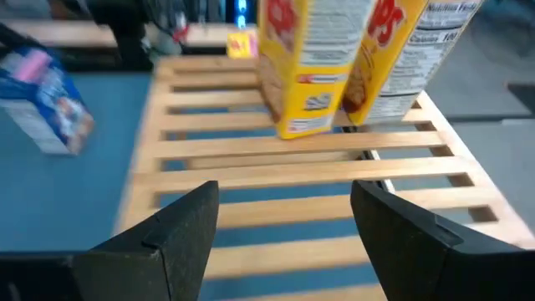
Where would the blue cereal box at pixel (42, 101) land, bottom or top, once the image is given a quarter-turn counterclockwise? Bottom.
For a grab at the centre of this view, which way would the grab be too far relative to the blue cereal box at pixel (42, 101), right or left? Right.
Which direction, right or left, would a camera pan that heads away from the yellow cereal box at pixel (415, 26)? Left.
